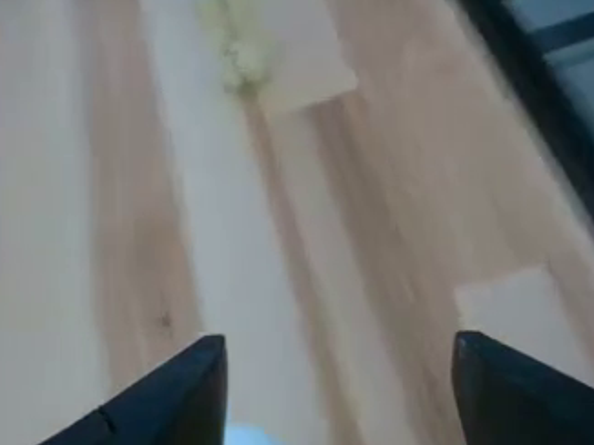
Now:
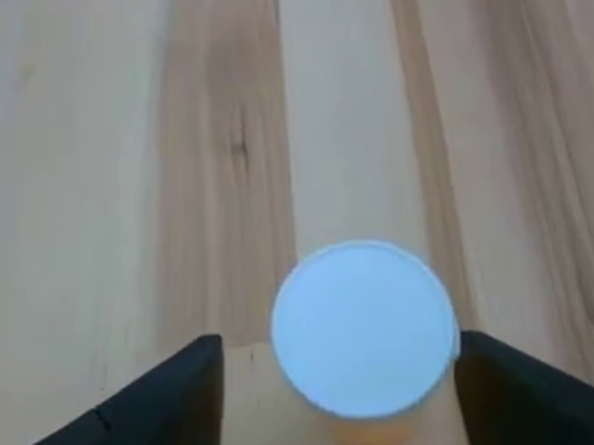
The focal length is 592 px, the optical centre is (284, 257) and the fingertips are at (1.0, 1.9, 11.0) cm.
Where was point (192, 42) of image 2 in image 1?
[113, 233]
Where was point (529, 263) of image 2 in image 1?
[388, 371]
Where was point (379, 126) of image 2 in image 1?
[267, 284]
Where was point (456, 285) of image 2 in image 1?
[335, 396]
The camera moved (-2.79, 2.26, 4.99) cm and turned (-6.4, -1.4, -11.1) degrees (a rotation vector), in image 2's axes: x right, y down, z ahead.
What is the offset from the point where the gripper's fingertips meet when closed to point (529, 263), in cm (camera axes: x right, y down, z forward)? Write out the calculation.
Match in image 1: (388, 371)
Lens distortion: small
Corrected for the turn = (388, 371) rotated by (6.4, 1.4, 11.1) degrees = (384, 323)
Parallax in x = 384 − 529 = -145 px
Pixels from centre = 384 − 284 = 100 px
Depth = (focal length × move right − pixels from centre × move ahead) / parallax = (592 × (-2.79) − 100 × 4.99) / (-145) = (-1651.68 − 499) / (-145) = -2150.68 / (-145) = 14.8 cm
Right of the camera = (x − centre x) × depth / focal length = (529 − 284) × 14.8 / 592 = 6.1 cm
Down from the camera = (y − centre y) × depth / focal length = (263 − 257) × 14.8 / 592 = 0.2 cm
Offset = (right, down, depth) − fingertips = (6.1, 0.2, 14.8) − (1.0, 1.9, 11.0) = (5.1, -1.7, 3.8) cm
If I closed now, would that point be between the fingertips? no
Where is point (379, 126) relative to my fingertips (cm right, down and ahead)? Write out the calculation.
Match in image 1: (267, 284)
Lens distortion: small
Corrected for the turn = (267, 284) rotated by (6.4, 1.4, 11.1) degrees = (283, 216)
Parallax in x = 283 − 379 = -96 px
Pixels from centre = 283 − 284 = -1 px
Depth = (focal length × move right − pixels from centre × move ahead) / parallax = (592 × (-2.79) − (-1) × 4.99) / (-96) = (-1651.68 − (-4.99)) / (-96) = -1646.69 / (-96) = 17.2 cm
Right of the camera = (x − centre x) × depth / focal length = (379 − 284) × 17.2 / 592 = 2.8 cm
Down from the camera = (y − centre y) × depth / focal length = (126 − 257) × 17.2 / 592 = -3.8 cm
Offset = (right, down, depth) − fingertips = (2.8, -3.8, 17.2) − (1.0, 1.9, 11.0) = (1.8, -5.7, 6.2) cm
If I closed now, would that point be between the fingertips? no
